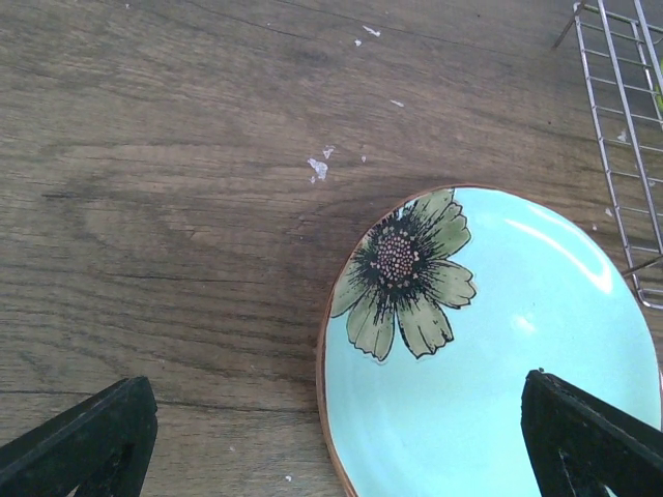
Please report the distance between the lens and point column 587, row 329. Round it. 24cm.
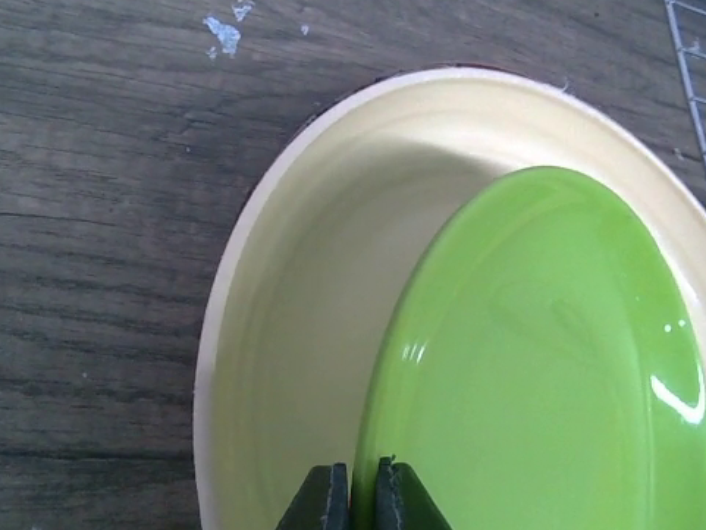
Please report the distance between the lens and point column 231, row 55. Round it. 21cm.
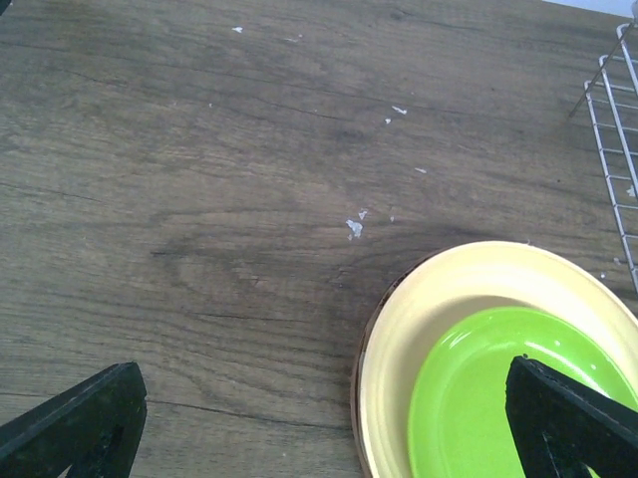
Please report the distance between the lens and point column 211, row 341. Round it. 26cm.
